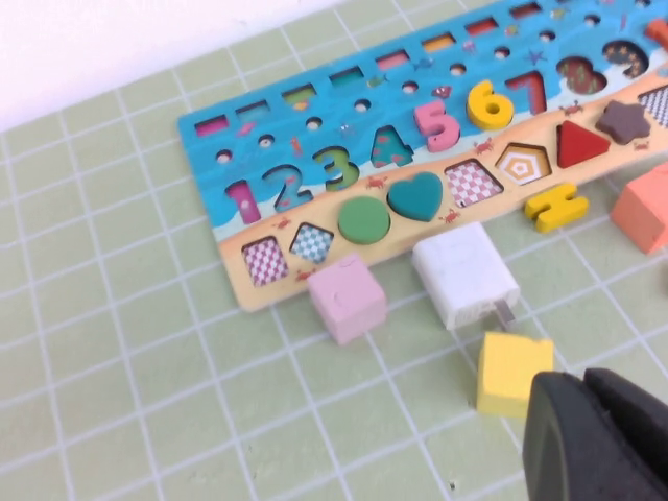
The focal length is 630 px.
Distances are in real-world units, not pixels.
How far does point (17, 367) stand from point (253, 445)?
0.164 metres

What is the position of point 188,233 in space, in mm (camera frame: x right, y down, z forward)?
(-104, -16, 446)

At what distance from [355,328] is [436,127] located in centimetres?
16.6

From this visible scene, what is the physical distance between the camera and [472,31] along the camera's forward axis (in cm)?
51.4

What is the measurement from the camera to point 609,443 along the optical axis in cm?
8.7

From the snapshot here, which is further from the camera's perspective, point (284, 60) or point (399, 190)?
point (284, 60)

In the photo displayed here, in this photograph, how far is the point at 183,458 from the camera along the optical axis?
1.195ft

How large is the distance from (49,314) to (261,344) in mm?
147

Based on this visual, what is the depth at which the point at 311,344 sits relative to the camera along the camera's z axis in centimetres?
39.2

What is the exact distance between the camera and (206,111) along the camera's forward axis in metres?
0.498

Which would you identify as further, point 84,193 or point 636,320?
point 84,193

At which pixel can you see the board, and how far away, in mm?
(313, 135), 472 mm

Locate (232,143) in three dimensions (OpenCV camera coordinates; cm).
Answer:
(-7.8, -8.5, 47.6)

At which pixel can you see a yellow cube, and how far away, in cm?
(511, 372), 33.6 cm

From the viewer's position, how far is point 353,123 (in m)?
0.473

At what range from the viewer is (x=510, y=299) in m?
0.377

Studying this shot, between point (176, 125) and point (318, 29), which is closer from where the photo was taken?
point (176, 125)

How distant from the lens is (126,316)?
417mm

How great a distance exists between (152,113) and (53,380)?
8.82 inches
